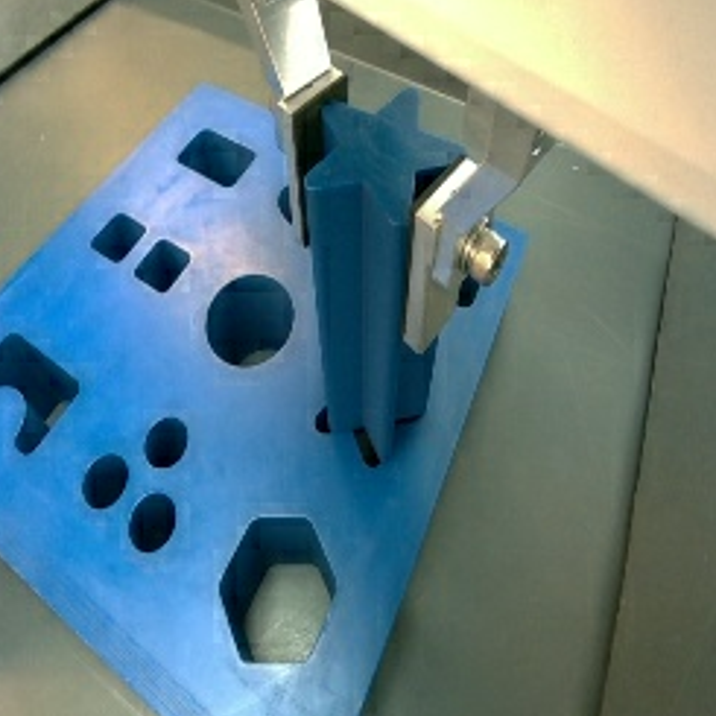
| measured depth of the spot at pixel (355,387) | 16 centimetres |
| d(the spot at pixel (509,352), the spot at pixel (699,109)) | 22 centimetres |
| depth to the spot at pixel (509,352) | 27 centimetres |
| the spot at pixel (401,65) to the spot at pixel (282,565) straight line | 32 centimetres |
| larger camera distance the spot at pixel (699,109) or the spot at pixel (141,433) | The spot at pixel (141,433) |
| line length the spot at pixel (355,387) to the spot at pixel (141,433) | 10 centimetres |
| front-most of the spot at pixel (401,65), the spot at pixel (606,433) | The spot at pixel (606,433) |
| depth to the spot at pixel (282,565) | 22 centimetres |
